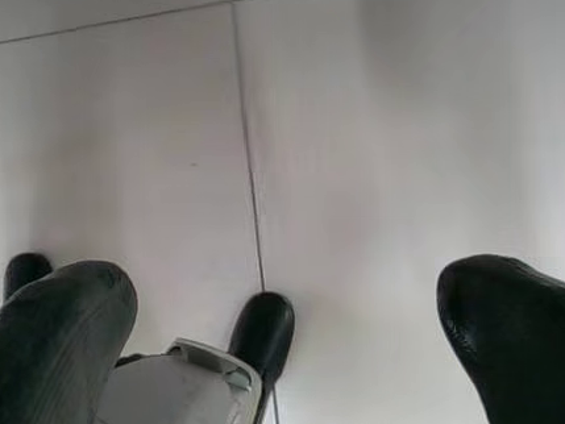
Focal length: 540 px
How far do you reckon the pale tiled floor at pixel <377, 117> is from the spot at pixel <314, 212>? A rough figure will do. 13 cm
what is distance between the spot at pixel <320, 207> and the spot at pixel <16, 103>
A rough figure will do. 45 cm
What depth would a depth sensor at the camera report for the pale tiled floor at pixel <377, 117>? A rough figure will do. 63 cm
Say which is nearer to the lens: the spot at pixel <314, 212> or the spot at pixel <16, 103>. the spot at pixel <314, 212>
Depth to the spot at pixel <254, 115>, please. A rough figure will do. 64 cm
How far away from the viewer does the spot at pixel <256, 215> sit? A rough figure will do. 62 cm
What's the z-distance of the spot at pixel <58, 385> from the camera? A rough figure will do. 7 cm
